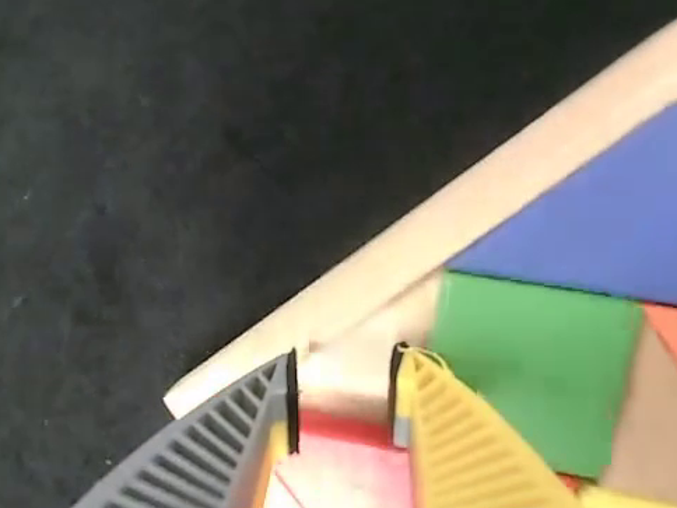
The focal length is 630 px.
how far is the red triangle at (350,489) from the green square at (533,364) in real life

4.6 centimetres.

Find the distance between the red triangle at (350,489) and the camera.

13.4 centimetres.

Give me the direct distance from pixel (216,245) to pixel (421,440).

5.7 centimetres.

